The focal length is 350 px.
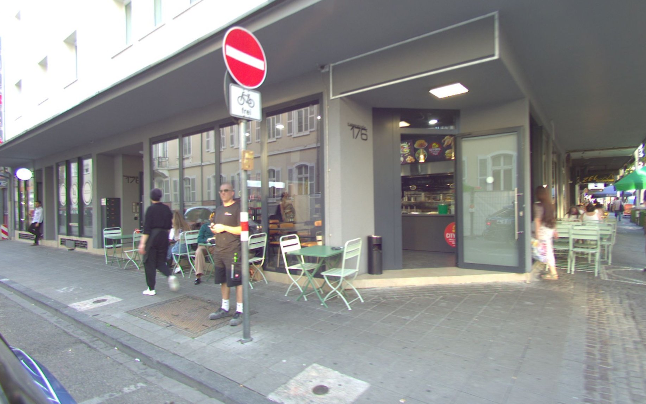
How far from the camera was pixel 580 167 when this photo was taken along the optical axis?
67.4ft

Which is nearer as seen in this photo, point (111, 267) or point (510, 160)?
point (510, 160)

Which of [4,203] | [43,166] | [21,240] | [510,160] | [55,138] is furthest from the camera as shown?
[4,203]

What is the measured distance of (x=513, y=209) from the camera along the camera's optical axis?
5.71 m

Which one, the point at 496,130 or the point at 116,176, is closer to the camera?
the point at 496,130

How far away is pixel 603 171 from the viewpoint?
2297 centimetres

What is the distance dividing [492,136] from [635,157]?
15.9 m

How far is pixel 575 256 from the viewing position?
7.16 meters

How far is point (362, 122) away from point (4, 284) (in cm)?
779

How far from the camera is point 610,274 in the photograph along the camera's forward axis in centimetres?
624

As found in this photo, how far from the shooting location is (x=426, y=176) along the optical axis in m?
11.2

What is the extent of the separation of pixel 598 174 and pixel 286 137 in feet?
59.6

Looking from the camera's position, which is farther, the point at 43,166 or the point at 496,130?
the point at 43,166

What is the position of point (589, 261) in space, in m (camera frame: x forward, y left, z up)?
(7.38, -5.60, -1.22)

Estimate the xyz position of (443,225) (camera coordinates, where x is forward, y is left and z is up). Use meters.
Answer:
(8.36, -2.88, -0.54)

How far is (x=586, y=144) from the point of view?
1377cm

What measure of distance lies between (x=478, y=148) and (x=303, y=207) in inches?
345

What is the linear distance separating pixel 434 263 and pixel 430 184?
10.9 feet

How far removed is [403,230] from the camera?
6156 mm

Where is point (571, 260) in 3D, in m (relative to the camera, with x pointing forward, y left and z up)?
(7.09, -5.02, -1.15)

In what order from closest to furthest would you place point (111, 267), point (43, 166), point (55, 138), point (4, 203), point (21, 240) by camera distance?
point (111, 267), point (55, 138), point (43, 166), point (21, 240), point (4, 203)

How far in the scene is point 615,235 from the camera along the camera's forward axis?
24.0 ft

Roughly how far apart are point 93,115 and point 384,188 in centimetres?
697
